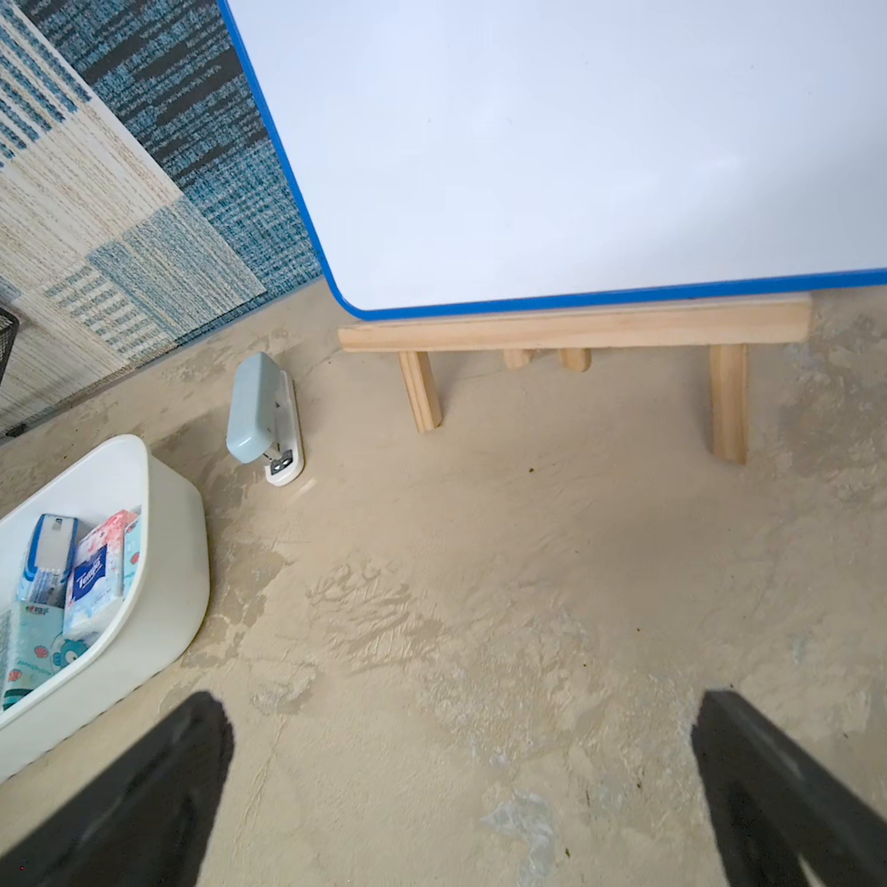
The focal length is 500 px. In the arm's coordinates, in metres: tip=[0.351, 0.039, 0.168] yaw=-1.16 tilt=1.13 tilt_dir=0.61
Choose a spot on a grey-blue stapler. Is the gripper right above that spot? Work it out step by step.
Grey-blue stapler: at (263, 415)
Where the gripper would land: (607, 781)
Gap right in the picture ~ -0.197 m
Gap up in the picture ~ 0.203 m
Picture right, in the arm's axes = (cos(yaw), sin(yaw)) = (cos(-1.16), sin(-1.16)) = (0.399, -0.917)
Picture up, in the arm's axes = (-sin(yaw), cos(yaw)) = (0.917, 0.399)
Move = gap right * picture right + gap up * picture up = -0.197 * (0.399, -0.917) + 0.203 * (0.917, 0.399) = (0.108, 0.262) m
New position = tip + move = (0.351, 0.039) + (0.108, 0.262) = (0.459, 0.301) m
Length of the move = sqrt(0.108**2 + 0.262**2) = 0.283 m
Lined up (within 0.02 m)? 0.283 >= 0.02, so no
